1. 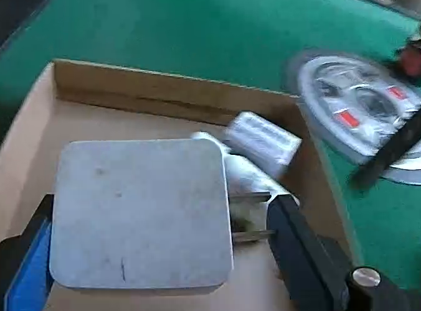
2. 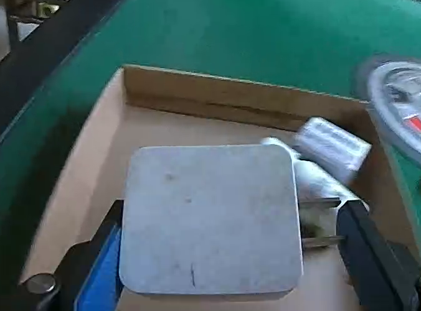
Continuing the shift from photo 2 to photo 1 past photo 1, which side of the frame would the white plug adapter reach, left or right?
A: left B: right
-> A
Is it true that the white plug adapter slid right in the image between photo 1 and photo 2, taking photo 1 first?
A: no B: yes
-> B
